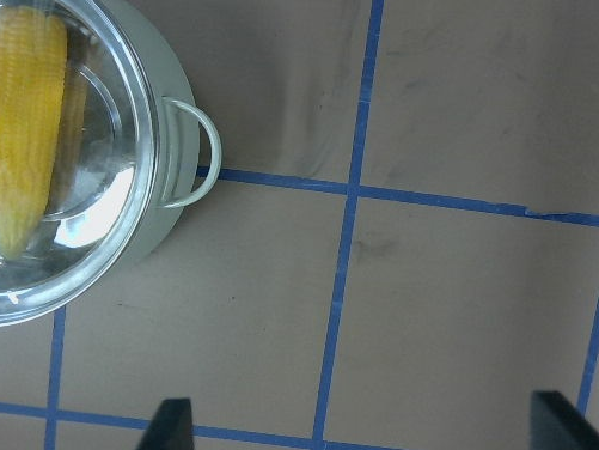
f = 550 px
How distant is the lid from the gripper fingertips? ~12.4 in
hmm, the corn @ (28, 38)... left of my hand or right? left
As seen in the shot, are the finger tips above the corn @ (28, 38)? no
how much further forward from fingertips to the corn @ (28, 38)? ~8.9 in
